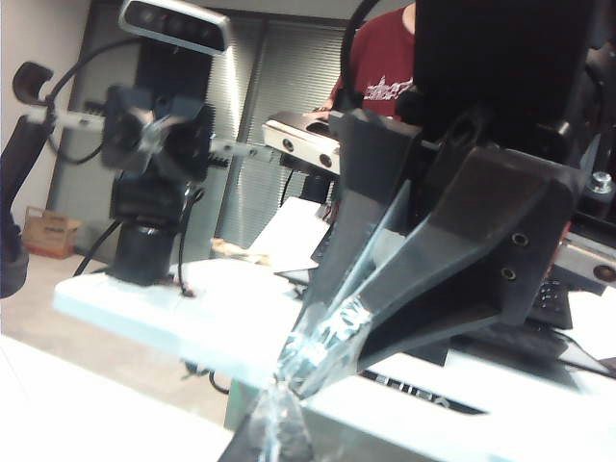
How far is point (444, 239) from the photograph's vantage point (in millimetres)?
130

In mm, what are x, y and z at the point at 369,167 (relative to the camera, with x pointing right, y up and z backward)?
(19, 21, -151)

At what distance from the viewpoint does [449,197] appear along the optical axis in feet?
0.432

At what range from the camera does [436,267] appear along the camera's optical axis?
128 mm

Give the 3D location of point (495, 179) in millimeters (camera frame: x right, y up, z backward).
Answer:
(52, 14, -126)

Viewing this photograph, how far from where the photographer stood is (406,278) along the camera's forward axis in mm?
130

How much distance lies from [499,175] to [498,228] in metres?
0.016

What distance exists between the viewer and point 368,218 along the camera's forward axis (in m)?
0.147

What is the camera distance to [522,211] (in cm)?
12.2

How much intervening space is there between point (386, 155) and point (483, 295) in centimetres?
5.8

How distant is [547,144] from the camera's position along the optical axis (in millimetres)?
135

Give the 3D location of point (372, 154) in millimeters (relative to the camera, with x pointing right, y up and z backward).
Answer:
(20, 26, -150)

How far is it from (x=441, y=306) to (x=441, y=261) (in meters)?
0.028

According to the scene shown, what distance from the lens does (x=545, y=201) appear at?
0.124m

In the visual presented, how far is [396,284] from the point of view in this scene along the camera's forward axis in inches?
5.10
